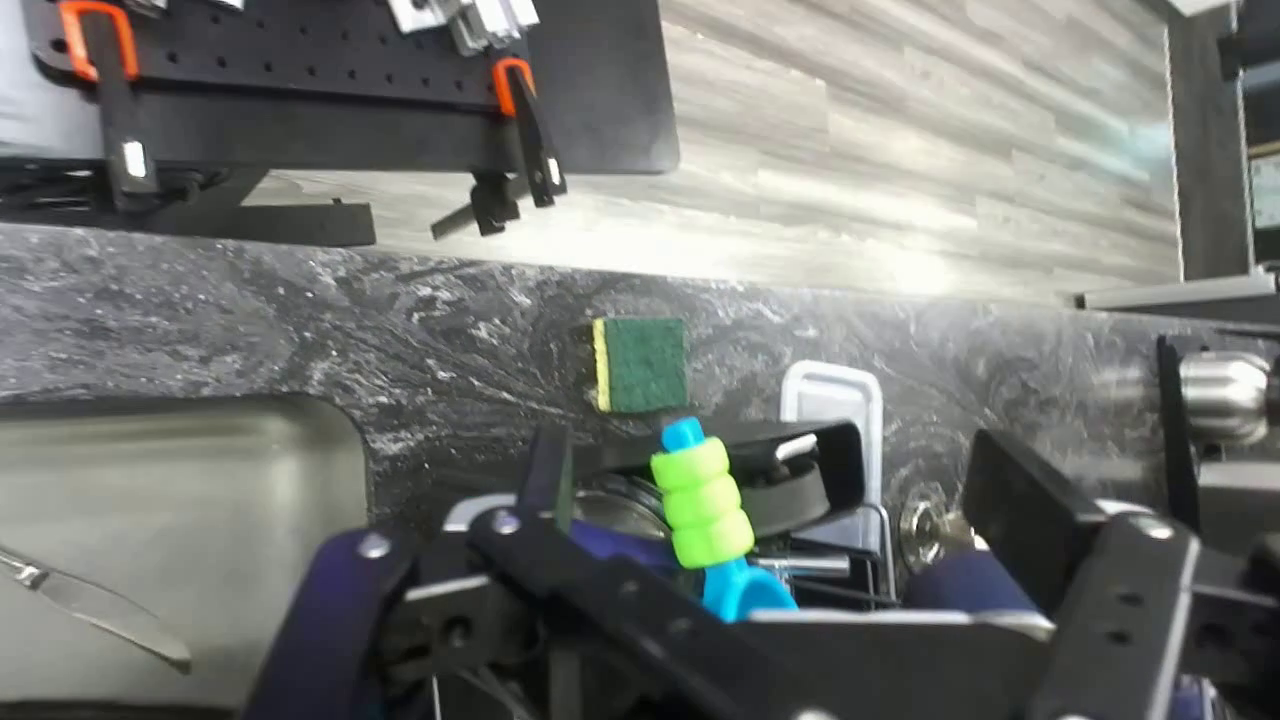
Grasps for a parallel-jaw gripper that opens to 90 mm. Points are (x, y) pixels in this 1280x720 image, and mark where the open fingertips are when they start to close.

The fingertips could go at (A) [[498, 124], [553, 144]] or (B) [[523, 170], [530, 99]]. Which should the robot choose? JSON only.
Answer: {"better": "A", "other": "too_narrow"}

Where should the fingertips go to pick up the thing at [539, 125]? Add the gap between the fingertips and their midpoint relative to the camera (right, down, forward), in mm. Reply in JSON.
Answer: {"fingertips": [[490, 171], [556, 111]], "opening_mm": 79, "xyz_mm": [-88, -170, 561]}

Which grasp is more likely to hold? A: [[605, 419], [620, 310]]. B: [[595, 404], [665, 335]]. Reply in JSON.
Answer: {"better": "A", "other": "finger_hits_object"}

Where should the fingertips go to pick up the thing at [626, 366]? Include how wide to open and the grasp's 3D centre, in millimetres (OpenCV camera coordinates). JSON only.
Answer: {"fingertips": [[633, 423], [640, 311]], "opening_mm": 90, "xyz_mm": [-2, 3, 583]}

